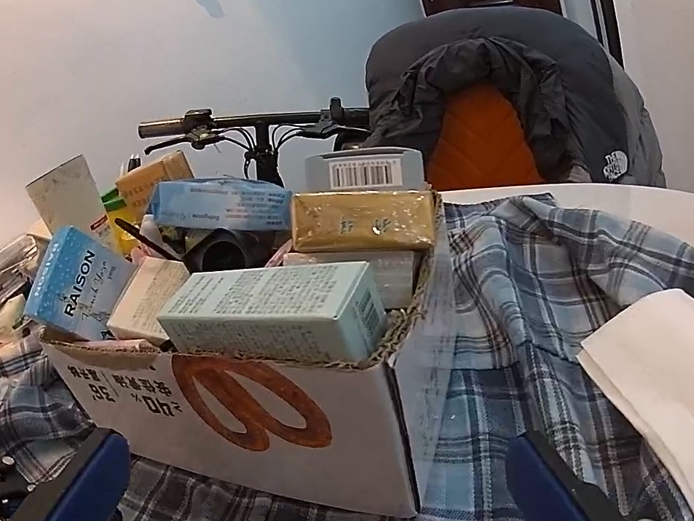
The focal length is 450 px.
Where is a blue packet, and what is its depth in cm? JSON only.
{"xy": [180, 203], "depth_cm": 21.9}
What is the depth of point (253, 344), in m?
0.147
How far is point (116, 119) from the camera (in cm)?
97.0
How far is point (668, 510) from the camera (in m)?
0.116
